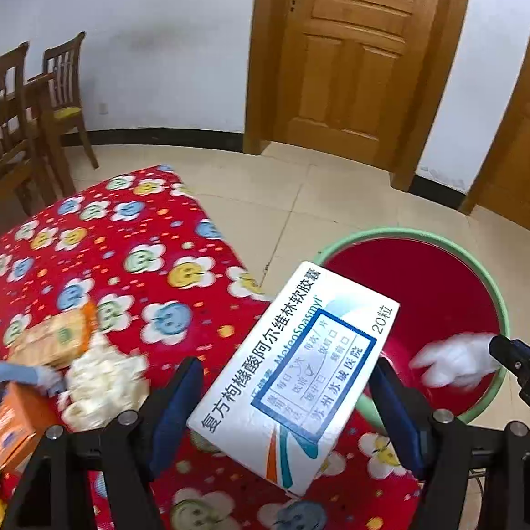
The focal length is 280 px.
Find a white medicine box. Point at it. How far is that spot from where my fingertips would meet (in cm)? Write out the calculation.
Where the fingertips would meet: at (287, 361), depth ~ 13.1 cm
White medicine box: at (296, 383), depth ~ 9.5 cm
Forward = object depth - fingertip depth = 9.5 - 13.1 = -3.6 cm
Right of the fingertips ~ 0.3 cm
Down from the fingertips ~ -0.1 cm
Straight-line distance = sqrt(forward**2 + right**2 + down**2) = sqrt((-3.6)**2 + 0.3**2 + (-0.1)**2) = 3.6 cm
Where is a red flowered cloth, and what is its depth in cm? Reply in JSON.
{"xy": [110, 260], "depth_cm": 21.9}
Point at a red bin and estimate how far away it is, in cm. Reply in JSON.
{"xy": [433, 306], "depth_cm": 36.8}
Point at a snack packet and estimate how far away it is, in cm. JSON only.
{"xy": [55, 337], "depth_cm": 14.3}
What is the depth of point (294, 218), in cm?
118.2
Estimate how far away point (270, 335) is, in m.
0.10
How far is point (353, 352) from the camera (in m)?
0.10
